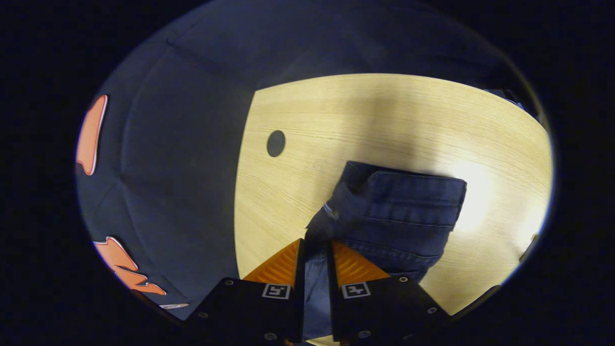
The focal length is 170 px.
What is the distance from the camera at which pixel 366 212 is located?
0.182m

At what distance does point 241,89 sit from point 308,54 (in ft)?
0.756

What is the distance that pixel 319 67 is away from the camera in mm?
402

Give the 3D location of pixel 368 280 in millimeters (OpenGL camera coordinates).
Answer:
(34, -68, -65)

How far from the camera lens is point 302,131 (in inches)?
11.06

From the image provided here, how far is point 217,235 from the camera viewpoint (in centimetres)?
40.1

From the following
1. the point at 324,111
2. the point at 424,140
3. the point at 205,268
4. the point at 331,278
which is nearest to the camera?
the point at 331,278

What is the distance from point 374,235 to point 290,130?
24.8 centimetres

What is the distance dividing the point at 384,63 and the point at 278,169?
0.595 meters

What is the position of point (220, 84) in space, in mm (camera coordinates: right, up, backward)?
(-206, 239, -282)

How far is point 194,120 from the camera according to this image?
0.870 feet

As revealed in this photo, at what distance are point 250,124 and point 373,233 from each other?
38.8 centimetres

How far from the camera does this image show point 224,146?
0.361 meters

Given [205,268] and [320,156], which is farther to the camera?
[205,268]

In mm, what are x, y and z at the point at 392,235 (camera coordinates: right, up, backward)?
(100, -83, -157)

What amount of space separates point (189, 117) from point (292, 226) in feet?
1.106

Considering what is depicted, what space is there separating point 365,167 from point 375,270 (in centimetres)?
15.3

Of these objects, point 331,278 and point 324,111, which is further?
point 324,111

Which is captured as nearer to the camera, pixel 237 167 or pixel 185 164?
pixel 185 164

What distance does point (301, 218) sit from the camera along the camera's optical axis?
27.8 cm

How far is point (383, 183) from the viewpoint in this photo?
17.7 cm

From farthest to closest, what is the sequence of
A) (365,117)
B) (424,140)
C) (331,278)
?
(365,117) > (424,140) > (331,278)

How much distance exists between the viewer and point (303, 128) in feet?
0.916
